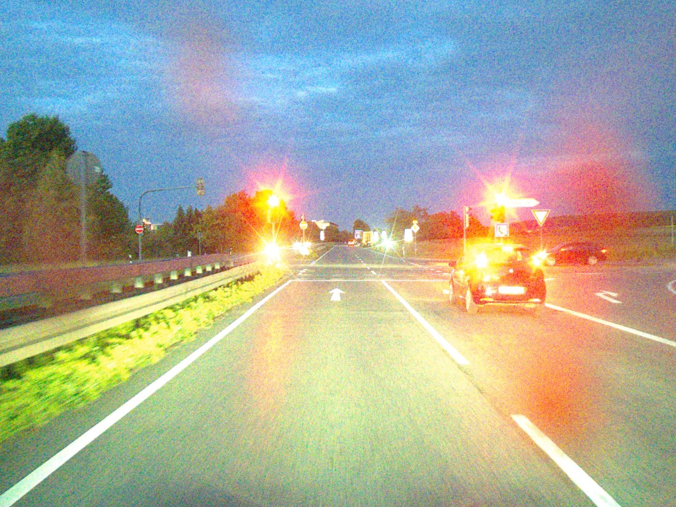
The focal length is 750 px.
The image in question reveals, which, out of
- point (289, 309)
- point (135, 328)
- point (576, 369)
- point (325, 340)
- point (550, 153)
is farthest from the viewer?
point (550, 153)

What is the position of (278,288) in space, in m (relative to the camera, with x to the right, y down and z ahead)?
(-1.88, 1.05, 23.56)

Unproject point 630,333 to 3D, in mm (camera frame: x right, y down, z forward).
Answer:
(4973, 1302, 12559)

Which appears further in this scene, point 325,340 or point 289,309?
point 289,309

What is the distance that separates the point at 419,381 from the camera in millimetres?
8236

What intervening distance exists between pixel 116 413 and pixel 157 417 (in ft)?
1.22

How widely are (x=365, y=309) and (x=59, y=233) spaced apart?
44904 millimetres

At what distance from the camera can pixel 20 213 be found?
57.4 meters

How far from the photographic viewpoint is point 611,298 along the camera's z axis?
66.9 feet

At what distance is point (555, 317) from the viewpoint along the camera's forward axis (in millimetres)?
15439

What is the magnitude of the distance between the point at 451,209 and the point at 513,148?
12.8ft

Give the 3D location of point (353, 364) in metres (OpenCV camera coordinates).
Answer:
(0.20, 1.32, 9.33)

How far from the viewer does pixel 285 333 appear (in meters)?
12.4

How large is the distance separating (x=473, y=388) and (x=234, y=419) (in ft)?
8.66

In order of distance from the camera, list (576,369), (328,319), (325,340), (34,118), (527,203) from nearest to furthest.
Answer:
(576,369), (325,340), (328,319), (527,203), (34,118)

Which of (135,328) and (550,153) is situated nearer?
(135,328)

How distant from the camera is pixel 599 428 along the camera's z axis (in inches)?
242

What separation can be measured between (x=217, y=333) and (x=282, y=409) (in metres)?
5.86

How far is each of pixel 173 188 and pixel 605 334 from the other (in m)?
51.0

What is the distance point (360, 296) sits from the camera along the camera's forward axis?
20.6 metres

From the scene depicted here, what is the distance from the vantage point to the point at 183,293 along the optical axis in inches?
506

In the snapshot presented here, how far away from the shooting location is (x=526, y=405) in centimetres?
702

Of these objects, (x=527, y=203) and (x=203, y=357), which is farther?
(x=527, y=203)
